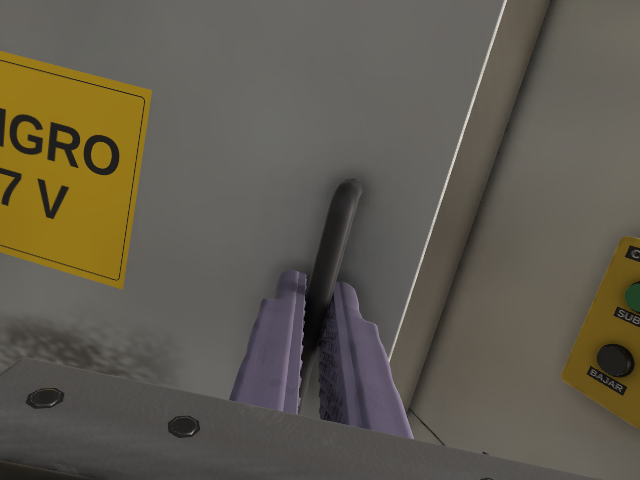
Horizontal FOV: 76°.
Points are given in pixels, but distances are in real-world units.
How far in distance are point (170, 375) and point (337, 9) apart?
0.195 m

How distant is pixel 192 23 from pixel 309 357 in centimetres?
15.2

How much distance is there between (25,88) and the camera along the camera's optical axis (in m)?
0.197

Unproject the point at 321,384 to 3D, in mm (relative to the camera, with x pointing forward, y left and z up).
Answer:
(137, -1, -48)

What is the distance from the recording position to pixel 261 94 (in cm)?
18.2

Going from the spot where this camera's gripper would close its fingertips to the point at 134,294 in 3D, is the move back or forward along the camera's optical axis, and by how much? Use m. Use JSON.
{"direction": "forward", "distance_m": 0.028}

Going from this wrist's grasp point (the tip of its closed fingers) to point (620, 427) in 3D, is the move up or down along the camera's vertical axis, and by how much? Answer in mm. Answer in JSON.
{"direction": "down", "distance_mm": 208}

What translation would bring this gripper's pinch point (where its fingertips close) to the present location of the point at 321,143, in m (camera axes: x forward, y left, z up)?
(-0.001, -0.004, 0.070)

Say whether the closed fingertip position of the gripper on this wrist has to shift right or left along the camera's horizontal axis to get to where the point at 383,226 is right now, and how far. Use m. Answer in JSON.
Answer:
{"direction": "right", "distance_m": 0.032}

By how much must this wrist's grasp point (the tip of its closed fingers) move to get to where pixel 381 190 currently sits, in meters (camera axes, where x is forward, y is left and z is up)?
(0.000, -0.031, 0.049)

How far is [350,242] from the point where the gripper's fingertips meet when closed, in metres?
0.032

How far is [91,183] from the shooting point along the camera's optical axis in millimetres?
202

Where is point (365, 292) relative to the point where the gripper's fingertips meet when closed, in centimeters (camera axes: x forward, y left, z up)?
(1.0, -2.5, 0.3)

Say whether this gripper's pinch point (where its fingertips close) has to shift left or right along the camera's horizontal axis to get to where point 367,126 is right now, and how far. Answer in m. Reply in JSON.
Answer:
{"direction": "right", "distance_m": 0.024}

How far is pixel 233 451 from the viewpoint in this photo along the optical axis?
60mm

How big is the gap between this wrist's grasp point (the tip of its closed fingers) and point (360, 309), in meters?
0.026

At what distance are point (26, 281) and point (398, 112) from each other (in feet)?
0.687

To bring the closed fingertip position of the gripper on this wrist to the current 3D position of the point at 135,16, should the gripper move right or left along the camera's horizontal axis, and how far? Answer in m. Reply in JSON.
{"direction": "left", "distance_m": 0.079}

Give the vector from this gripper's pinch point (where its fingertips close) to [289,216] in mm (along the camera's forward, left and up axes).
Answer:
(8, 11, 38)

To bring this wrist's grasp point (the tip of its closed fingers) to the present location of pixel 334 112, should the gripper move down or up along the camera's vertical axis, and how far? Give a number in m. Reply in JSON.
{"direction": "up", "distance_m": 0.083}
